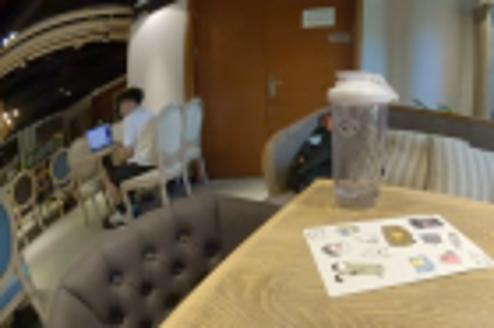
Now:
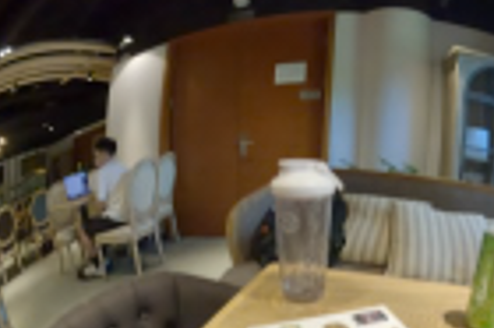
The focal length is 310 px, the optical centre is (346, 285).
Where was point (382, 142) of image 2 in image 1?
[415, 84]
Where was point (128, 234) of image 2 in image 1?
[156, 178]
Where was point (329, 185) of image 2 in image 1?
[387, 95]
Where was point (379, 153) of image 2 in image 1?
[411, 94]
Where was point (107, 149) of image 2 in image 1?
[132, 98]
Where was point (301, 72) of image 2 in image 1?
[330, 16]
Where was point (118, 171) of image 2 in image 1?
[144, 117]
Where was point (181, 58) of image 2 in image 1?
[203, 8]
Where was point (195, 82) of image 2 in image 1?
[220, 31]
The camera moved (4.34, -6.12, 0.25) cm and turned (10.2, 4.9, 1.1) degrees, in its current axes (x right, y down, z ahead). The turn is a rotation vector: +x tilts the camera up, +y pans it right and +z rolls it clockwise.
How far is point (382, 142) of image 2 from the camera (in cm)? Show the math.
Match in image 1: (415, 84)
Lens distortion: too large to triangulate
Depth by eye ≈ 259.3 cm
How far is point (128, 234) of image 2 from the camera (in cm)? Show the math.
Match in image 1: (156, 178)
Lens distortion: too large to triangulate
Depth by eye ≈ 194.7 cm
